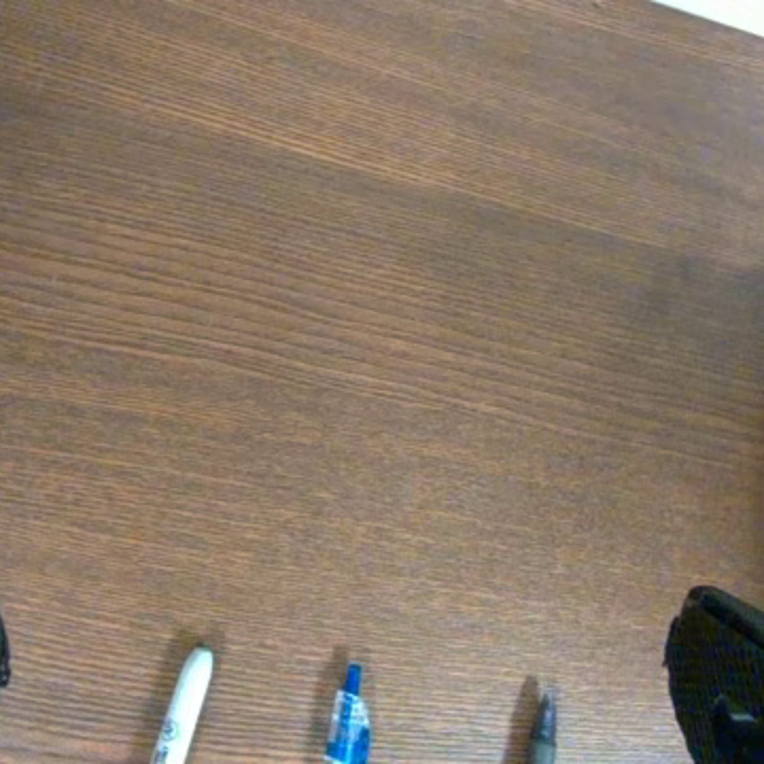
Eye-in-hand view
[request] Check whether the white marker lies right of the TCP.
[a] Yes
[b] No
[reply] [b]
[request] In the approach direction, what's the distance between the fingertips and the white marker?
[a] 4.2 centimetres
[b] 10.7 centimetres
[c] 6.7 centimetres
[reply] [b]
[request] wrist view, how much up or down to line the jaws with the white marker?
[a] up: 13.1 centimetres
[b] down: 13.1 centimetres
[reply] [b]
